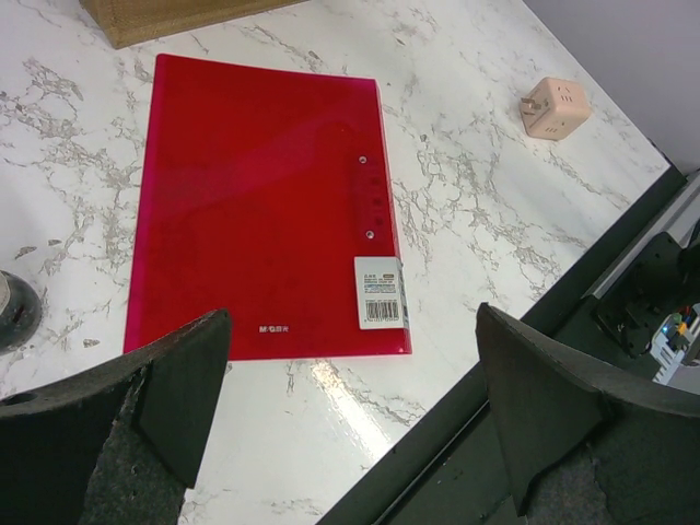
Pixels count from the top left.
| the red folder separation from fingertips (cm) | 27 |
